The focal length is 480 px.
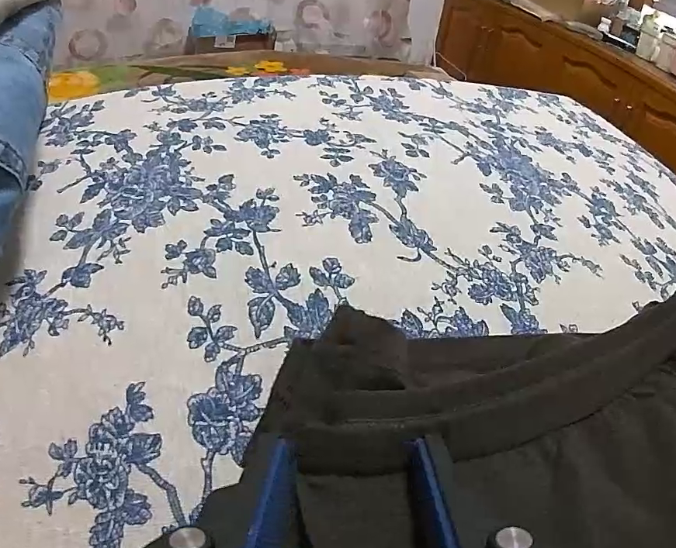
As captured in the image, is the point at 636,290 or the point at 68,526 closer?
the point at 68,526

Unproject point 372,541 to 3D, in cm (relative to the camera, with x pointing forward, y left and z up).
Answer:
(10.3, -0.8, -6.5)

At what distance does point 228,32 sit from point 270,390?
1.886 m

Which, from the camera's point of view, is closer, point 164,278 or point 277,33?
point 164,278

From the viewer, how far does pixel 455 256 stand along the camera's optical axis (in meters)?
0.214

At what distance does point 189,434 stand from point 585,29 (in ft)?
6.068

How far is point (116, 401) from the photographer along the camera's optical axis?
136mm

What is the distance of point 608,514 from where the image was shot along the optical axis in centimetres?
10.8

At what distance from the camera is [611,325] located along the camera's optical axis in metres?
0.194

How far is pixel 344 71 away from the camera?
1.270 metres

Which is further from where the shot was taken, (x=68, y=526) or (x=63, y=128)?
(x=63, y=128)

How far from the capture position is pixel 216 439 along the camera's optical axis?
13.2 centimetres

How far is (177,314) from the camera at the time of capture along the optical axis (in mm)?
167

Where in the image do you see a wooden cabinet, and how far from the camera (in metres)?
(651,116), 1.160 metres

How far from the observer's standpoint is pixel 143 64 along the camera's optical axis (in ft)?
3.870

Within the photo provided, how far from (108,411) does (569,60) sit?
1757 millimetres

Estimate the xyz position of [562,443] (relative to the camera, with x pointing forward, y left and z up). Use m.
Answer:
(0.127, -0.069, -0.050)

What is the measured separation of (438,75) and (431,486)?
58.97 inches
